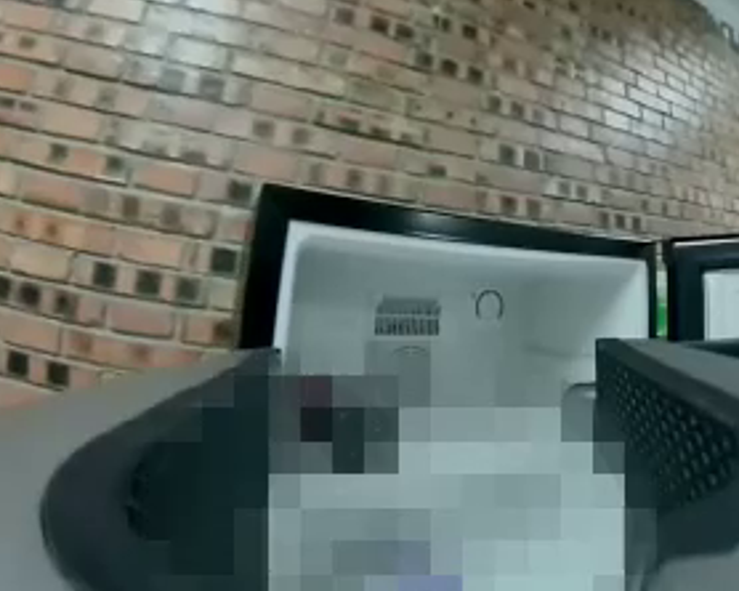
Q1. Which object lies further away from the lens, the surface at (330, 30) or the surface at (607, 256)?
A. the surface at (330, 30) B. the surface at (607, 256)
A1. A

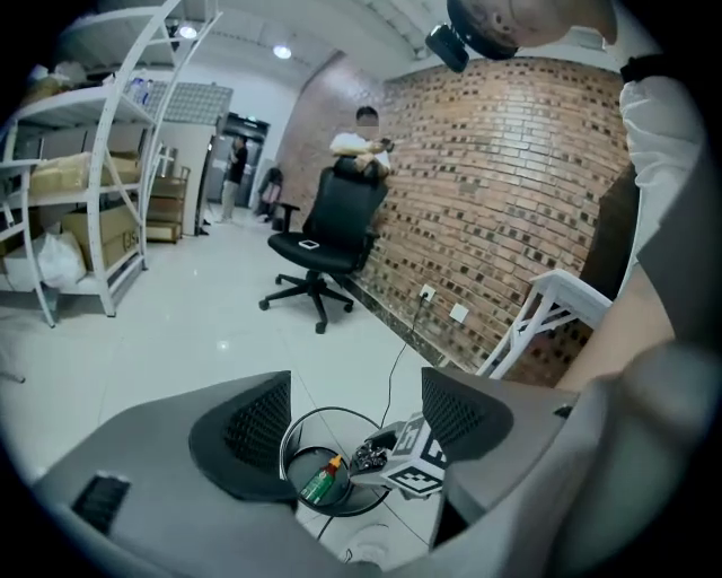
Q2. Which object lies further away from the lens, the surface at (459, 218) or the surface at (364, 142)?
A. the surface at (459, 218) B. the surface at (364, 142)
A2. B

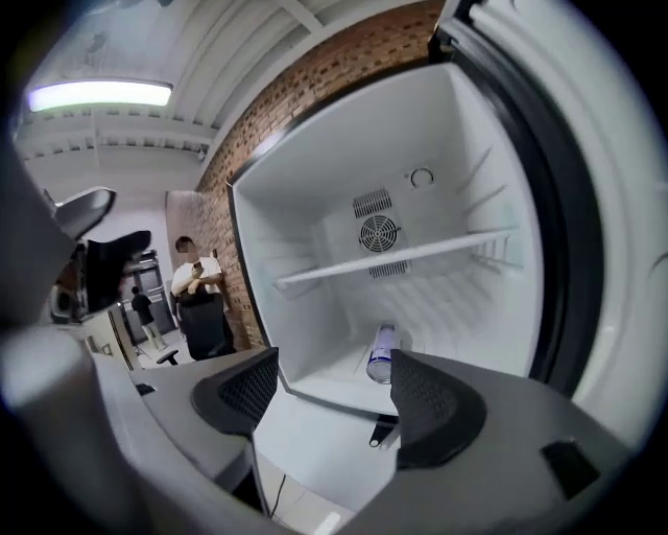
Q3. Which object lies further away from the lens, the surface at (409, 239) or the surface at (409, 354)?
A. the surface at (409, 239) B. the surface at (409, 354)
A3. A

